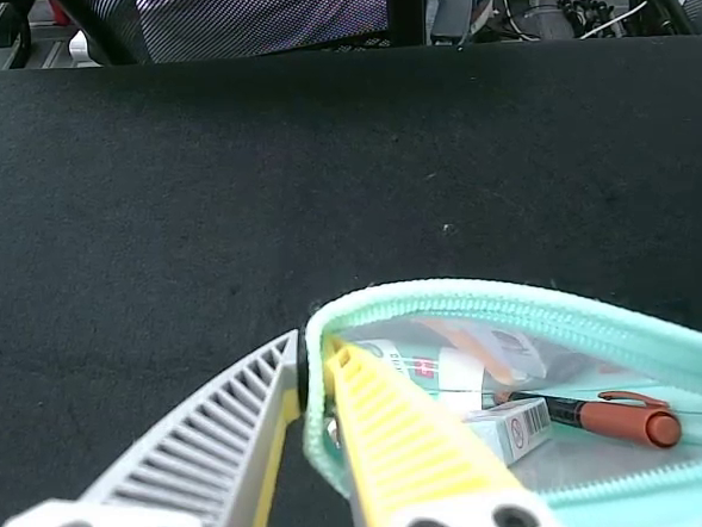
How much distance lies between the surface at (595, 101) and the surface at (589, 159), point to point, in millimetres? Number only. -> 52
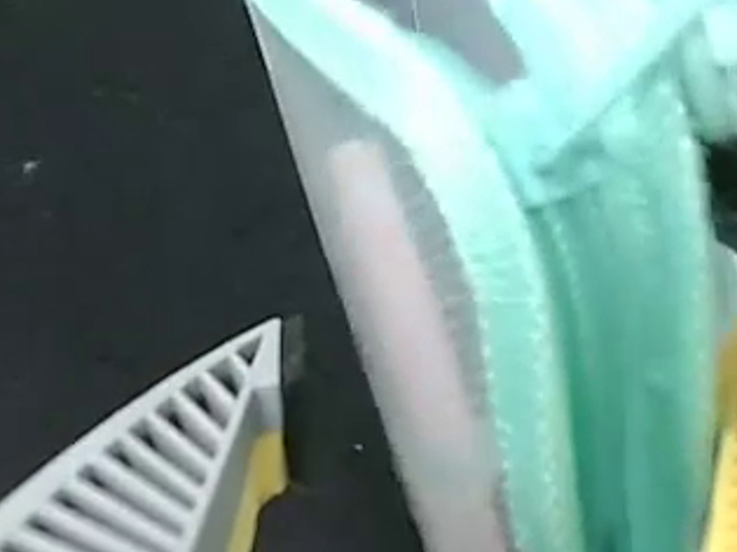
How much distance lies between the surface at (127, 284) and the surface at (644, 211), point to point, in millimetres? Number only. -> 247
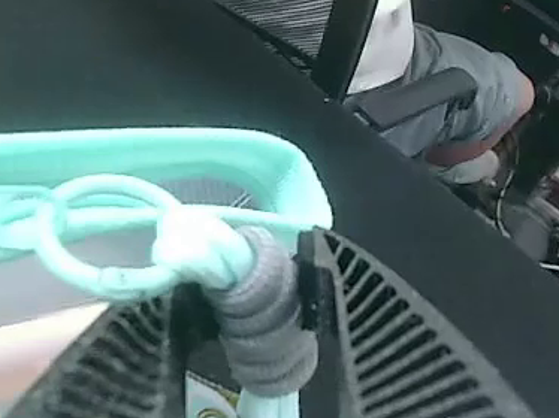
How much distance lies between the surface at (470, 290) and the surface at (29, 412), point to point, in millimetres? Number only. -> 376
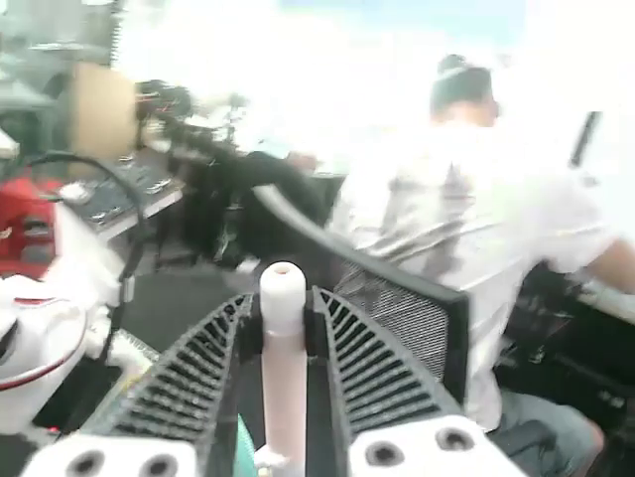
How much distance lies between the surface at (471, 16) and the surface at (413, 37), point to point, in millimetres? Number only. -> 272
